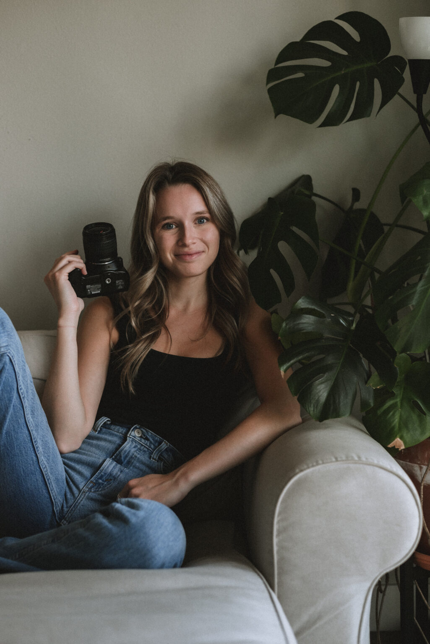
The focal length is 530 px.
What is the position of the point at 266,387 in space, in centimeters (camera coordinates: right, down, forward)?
(12, 15, 124)

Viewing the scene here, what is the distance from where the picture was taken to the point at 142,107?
1.58 metres

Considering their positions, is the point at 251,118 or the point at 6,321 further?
the point at 251,118

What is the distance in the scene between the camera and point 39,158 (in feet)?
5.31

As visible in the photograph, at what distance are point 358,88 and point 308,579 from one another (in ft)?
3.73

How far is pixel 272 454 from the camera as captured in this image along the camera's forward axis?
108cm

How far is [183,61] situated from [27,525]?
51.3 inches

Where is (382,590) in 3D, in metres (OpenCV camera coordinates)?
(0.47, 0.76, 1.49)

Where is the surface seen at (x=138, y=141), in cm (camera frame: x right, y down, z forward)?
(-23, -55, 161)

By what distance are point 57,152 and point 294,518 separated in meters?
1.26

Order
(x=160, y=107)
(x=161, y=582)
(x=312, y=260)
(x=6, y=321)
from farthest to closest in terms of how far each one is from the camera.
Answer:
(x=160, y=107) → (x=312, y=260) → (x=6, y=321) → (x=161, y=582)

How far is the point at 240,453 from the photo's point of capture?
1150 millimetres

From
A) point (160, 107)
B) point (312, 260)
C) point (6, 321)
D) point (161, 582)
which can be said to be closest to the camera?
point (161, 582)

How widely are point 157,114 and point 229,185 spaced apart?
30 cm

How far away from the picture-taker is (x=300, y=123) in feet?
5.22

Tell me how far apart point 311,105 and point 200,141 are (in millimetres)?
407

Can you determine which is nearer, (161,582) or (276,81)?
(161,582)

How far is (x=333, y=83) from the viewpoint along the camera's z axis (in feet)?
4.32

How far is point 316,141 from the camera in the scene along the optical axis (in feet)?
5.28

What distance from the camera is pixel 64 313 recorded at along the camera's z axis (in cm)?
128

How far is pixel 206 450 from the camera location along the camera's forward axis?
118 centimetres

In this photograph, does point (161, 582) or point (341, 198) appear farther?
point (341, 198)

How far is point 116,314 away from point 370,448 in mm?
757
